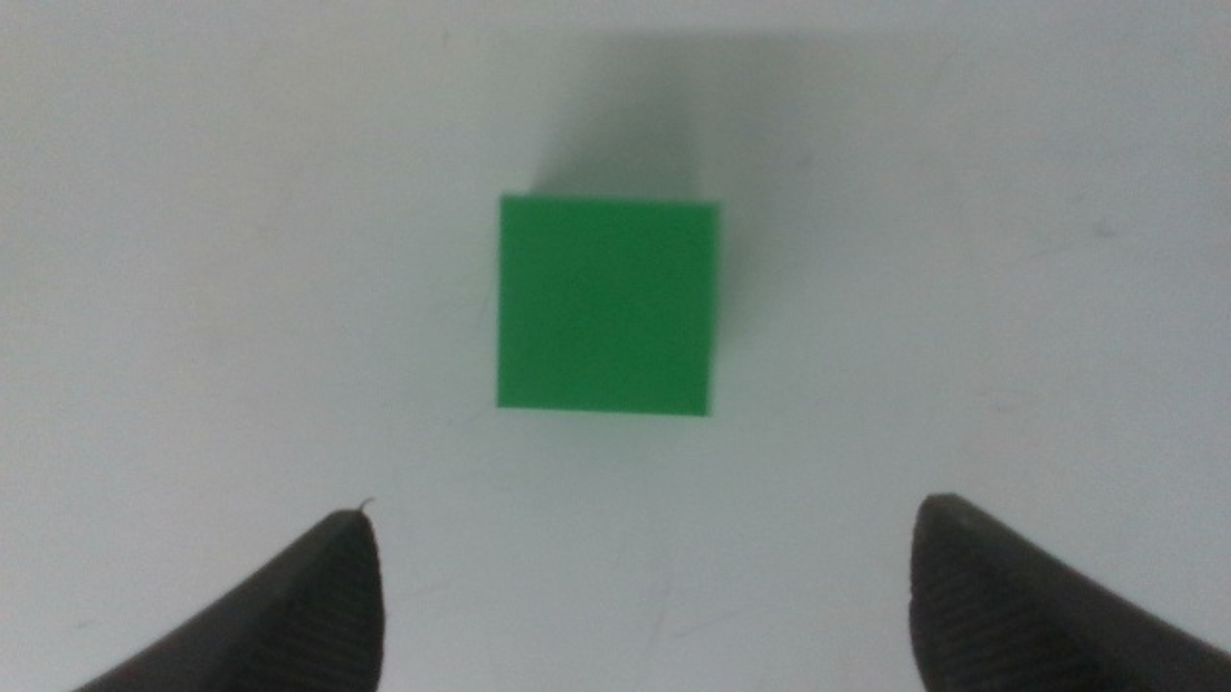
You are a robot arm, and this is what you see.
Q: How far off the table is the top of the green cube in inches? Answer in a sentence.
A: Measured up from the table, the highest point of the green cube is at 2.0 inches.
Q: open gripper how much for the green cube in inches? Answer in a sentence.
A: The width of the green cube is 1.9 inches.
